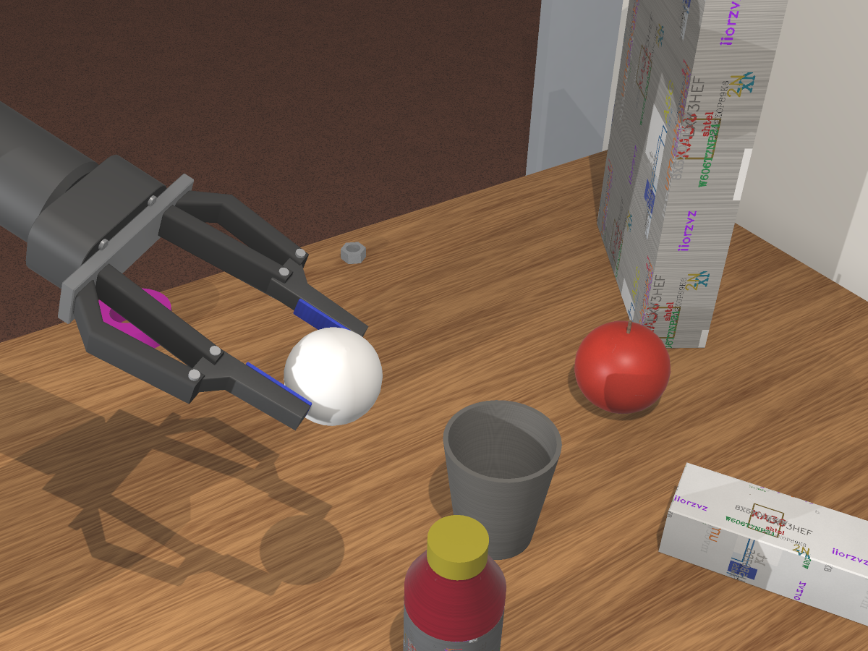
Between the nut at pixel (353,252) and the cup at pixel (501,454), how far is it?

around 301 mm

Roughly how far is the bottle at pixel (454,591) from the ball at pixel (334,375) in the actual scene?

around 138 mm

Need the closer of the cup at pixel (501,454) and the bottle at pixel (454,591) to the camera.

the bottle

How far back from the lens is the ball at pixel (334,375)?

around 419 mm

